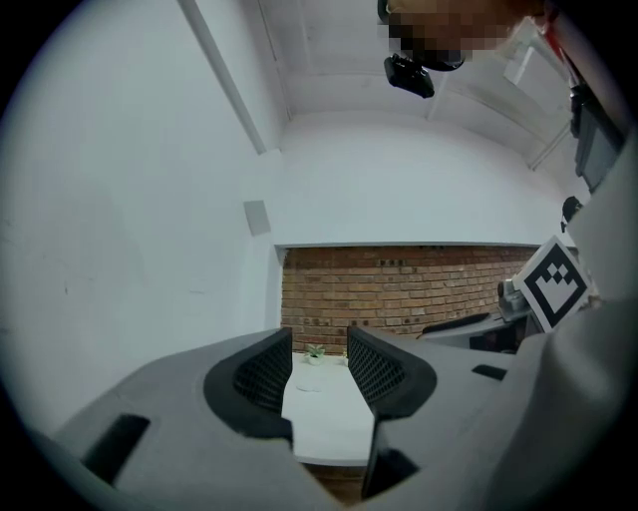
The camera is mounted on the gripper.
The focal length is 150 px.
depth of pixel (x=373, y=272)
about 39.5 inches
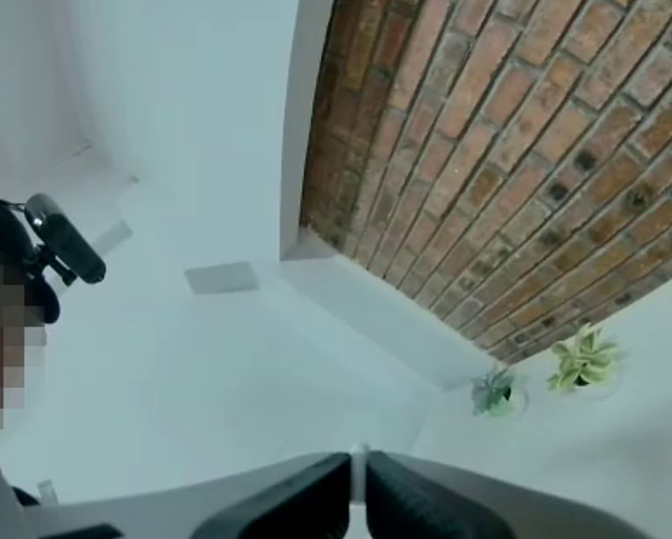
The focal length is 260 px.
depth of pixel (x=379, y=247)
about 30.3 inches
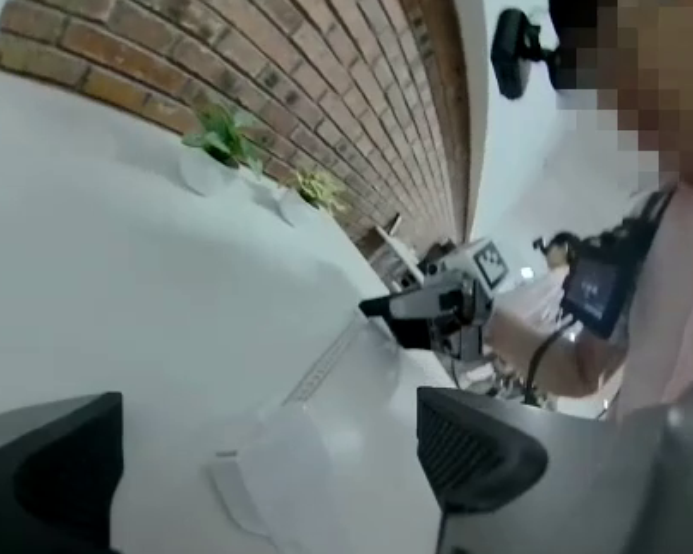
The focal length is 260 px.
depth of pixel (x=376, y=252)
about 64.0 inches
